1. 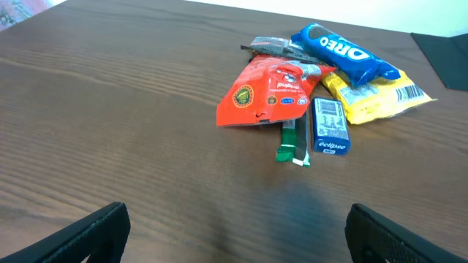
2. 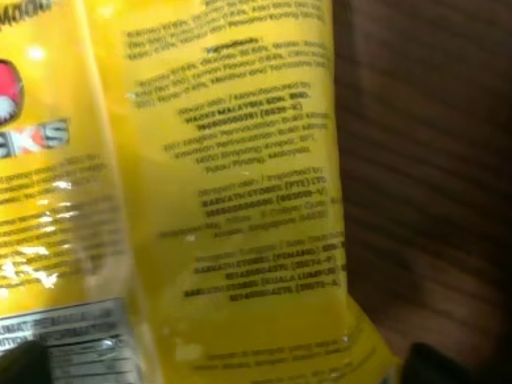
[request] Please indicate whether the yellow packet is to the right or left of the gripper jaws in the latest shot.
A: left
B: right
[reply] A
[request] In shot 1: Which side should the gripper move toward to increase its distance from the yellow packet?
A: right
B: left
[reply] B
